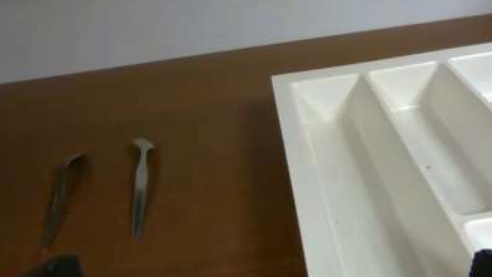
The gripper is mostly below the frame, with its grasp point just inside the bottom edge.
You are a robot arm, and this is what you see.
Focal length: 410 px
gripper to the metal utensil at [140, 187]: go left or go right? left
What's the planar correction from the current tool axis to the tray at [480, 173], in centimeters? right by 17.3, down by 11.5
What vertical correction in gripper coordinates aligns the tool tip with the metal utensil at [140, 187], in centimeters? down by 13.8
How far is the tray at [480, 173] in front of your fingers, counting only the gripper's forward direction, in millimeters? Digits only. 227
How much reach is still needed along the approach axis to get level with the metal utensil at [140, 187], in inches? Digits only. 9.4
